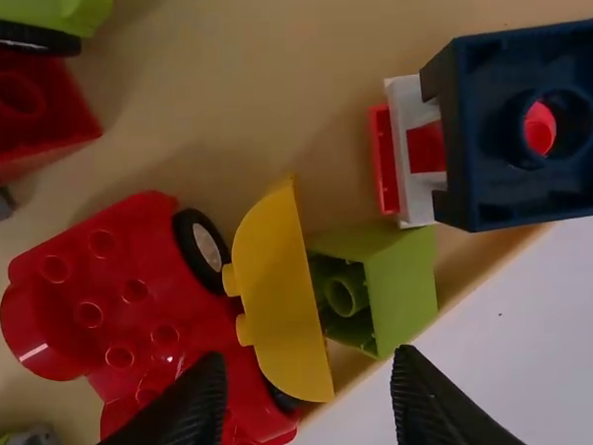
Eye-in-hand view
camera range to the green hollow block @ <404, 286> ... 11.1 cm
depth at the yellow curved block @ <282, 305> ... 10.5 cm
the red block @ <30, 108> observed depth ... 10.9 cm
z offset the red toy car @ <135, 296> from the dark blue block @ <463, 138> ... 4.5 cm
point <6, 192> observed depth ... 13.0 cm
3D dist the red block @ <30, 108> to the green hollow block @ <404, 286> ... 11.7 cm
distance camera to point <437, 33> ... 11.6 cm
